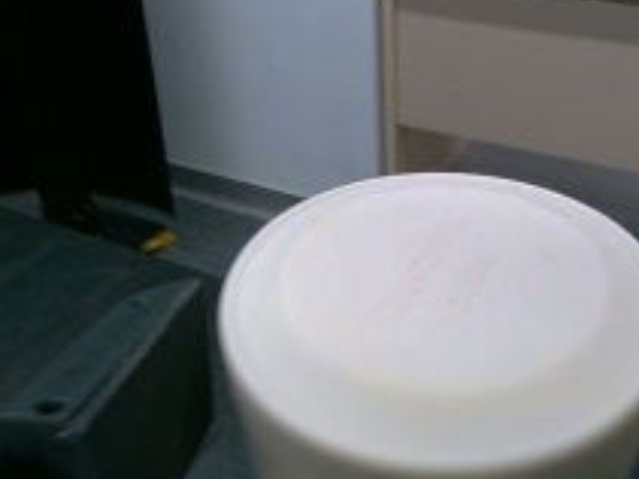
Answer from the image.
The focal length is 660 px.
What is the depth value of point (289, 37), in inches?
Around 69.2 in.

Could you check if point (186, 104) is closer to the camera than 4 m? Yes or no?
Yes

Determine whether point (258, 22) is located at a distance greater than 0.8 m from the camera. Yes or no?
Yes

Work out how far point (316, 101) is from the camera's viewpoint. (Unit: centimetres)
Somewhere near 181.5 cm.

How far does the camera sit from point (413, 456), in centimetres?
That's 7.1 cm.

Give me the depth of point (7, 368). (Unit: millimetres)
About 306 mm from the camera.

